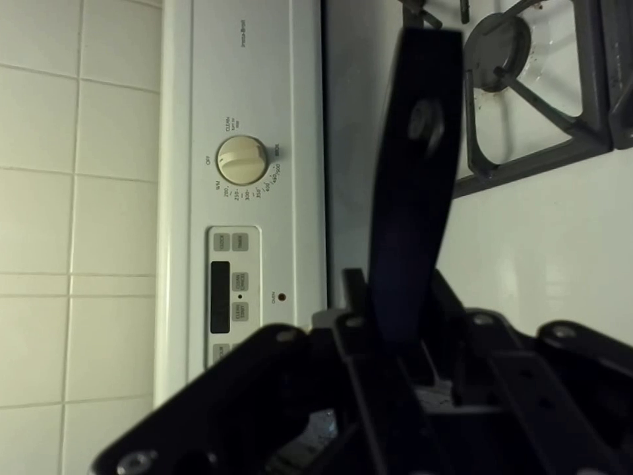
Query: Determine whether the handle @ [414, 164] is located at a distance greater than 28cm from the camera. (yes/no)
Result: no
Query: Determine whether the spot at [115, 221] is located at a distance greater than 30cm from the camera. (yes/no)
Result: yes
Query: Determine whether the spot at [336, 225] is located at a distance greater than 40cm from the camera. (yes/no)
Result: yes
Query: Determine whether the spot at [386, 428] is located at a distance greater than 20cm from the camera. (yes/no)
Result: no
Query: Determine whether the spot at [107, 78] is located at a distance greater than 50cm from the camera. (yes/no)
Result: yes
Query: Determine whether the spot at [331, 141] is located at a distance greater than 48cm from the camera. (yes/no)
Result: yes
